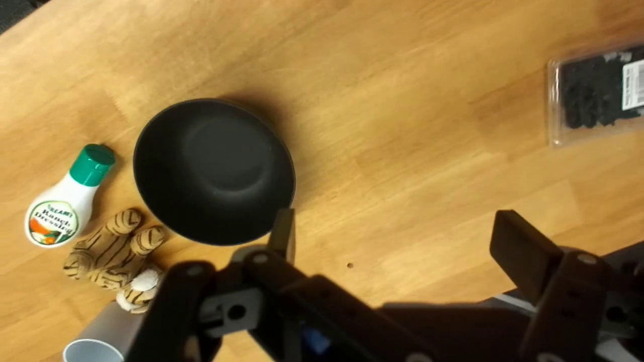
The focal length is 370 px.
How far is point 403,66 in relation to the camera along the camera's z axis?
1.323 feet

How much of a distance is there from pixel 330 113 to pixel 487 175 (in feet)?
0.693

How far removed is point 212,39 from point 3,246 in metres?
0.411

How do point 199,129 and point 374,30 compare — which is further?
point 199,129

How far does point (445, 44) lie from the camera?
15.52 inches

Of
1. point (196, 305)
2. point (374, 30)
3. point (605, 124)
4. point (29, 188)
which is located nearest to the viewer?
point (196, 305)

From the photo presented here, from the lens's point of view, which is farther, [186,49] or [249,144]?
[249,144]

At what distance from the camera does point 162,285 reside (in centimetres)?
10.1

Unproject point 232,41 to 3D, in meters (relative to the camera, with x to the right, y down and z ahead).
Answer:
(-0.097, -0.150, 0.392)

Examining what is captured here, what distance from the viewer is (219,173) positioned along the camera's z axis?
453 millimetres

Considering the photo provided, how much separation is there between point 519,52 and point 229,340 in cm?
56.1

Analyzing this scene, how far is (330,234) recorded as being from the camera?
49.7cm

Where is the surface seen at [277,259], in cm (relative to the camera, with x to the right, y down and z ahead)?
(-1.4, 2.4, 11.5)

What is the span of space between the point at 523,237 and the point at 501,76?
32.9cm

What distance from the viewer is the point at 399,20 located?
384mm

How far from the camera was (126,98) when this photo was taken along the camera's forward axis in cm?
41.7

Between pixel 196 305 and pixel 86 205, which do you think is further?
pixel 86 205

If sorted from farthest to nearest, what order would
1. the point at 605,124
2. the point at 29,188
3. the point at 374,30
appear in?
the point at 29,188 → the point at 605,124 → the point at 374,30

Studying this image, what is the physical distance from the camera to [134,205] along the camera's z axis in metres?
0.475

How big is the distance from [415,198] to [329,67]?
0.196 m

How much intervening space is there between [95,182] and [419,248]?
0.413m

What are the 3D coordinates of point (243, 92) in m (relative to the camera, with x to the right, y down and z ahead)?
(-0.090, -0.101, 0.415)

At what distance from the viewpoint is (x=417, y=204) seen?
47.8cm
